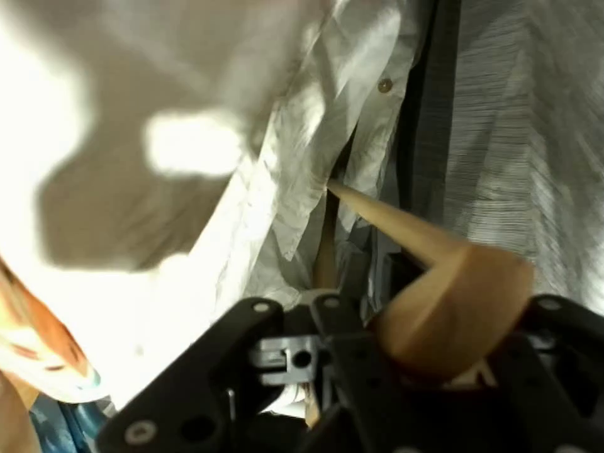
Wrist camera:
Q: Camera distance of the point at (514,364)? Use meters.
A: 0.092 meters
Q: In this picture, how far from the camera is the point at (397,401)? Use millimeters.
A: 81 millimeters
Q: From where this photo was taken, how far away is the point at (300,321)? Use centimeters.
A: 12.3 centimeters
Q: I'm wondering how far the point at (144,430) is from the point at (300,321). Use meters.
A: 0.051 meters
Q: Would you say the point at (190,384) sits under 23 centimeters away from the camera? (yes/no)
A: yes
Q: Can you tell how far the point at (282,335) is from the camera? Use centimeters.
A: 11.7 centimeters
